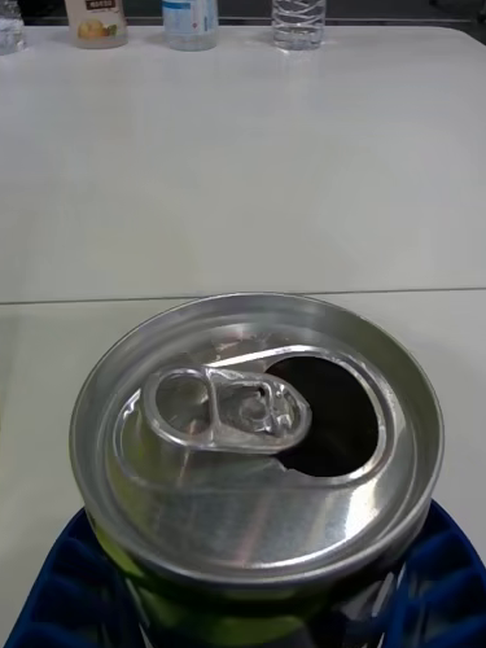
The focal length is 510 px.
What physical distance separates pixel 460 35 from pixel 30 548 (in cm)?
75.7

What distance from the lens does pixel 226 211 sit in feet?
1.04

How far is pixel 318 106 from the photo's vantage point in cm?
45.4

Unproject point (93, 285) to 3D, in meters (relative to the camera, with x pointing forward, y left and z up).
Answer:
(0.264, 0.076, 0.020)

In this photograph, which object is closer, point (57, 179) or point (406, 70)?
point (57, 179)

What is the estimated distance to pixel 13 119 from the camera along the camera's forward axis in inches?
16.98

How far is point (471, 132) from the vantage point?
1.359 feet

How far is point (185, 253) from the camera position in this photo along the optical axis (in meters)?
0.28

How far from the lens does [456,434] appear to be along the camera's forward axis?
0.634 feet

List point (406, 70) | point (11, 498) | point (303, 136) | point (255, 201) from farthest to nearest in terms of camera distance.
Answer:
point (406, 70)
point (303, 136)
point (255, 201)
point (11, 498)

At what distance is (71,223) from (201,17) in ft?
1.29

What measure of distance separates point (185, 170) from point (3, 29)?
379 mm

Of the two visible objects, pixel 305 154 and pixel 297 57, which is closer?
pixel 305 154

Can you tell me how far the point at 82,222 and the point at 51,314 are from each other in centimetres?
8.4

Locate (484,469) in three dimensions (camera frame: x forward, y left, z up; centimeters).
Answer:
(18.2, -8.7, -5.3)

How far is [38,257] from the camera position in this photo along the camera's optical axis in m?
0.28

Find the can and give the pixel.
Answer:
(258, 454)

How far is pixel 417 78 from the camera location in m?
0.52
